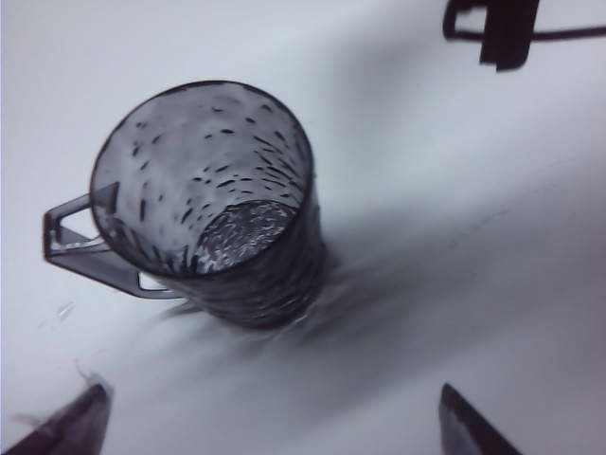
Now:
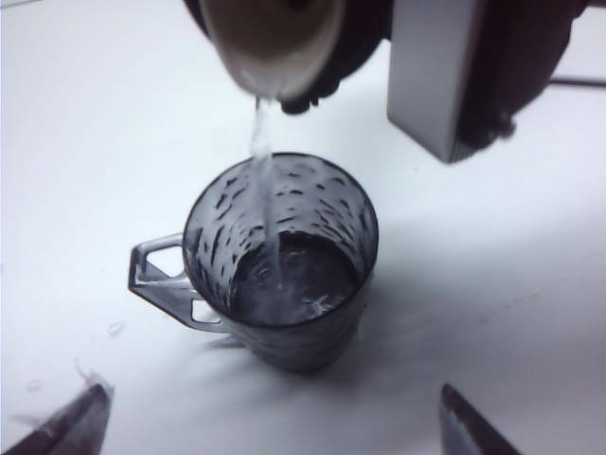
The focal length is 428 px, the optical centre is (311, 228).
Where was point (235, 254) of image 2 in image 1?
[175, 212]
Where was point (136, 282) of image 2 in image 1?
[52, 250]
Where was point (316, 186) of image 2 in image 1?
[246, 120]
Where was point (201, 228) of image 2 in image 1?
[117, 183]
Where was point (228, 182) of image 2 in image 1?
[139, 125]
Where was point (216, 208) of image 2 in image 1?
[132, 158]
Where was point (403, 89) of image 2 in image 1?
out of view
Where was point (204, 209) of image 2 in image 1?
[114, 159]
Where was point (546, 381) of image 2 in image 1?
[523, 298]
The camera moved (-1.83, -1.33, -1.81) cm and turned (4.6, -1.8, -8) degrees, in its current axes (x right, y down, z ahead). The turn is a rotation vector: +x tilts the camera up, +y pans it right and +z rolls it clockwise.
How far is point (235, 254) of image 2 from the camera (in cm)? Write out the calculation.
Same point in image 1: (175, 212)
Lens distortion: small
Corrected for the turn = (175, 212) rotated by (-4.6, 1.8, 8) degrees = (191, 229)
Disparity in x = 191 - 235 = -44 px
Pixels from centre = 191 - 311 = -120 px
Depth = (focal length × move right - pixels from centre × move ahead) / disparity = (428 × (-1.83) - (-120) × (-1.81)) / (-44) = (-783.24 - 217.2) / (-44) = -1000.44 / (-44) = 22.7 cm
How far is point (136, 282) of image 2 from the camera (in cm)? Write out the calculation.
Same point in image 1: (52, 250)
Lens distortion: small
Corrected for the turn = (52, 250) rotated by (-4.6, 1.8, 8) degrees = (66, 249)
Disparity in x = 66 - 136 = -70 px
Pixels from centre = 66 - 311 = -245 px
Depth = (focal length × move right - pixels from centre × move ahead) / disparity = (428 × (-1.83) - (-245) × (-1.81)) / (-70) = (-783.24 - 443.45) / (-70) = -1226.69 / (-70) = 17.5 cm
